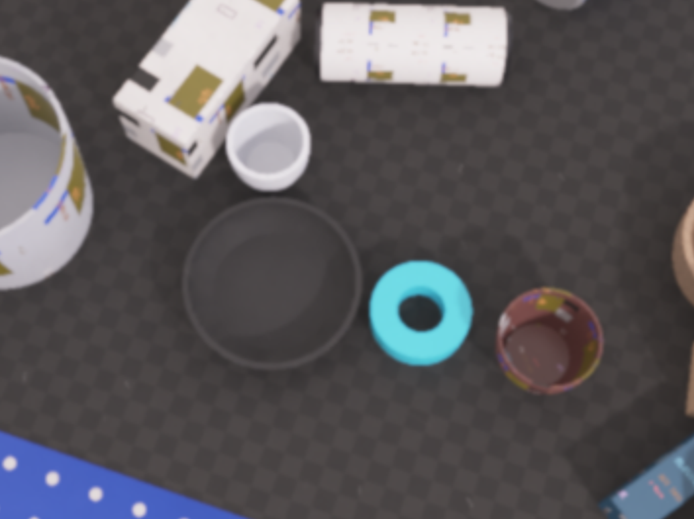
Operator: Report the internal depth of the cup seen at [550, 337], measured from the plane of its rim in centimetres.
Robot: 5 centimeters.
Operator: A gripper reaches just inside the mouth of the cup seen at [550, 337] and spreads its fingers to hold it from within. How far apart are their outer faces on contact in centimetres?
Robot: 6 centimeters.
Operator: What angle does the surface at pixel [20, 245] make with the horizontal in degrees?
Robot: 88 deg.
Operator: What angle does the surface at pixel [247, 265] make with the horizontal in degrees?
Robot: 0 deg.
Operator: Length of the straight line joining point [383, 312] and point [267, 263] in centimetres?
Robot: 9 centimeters.
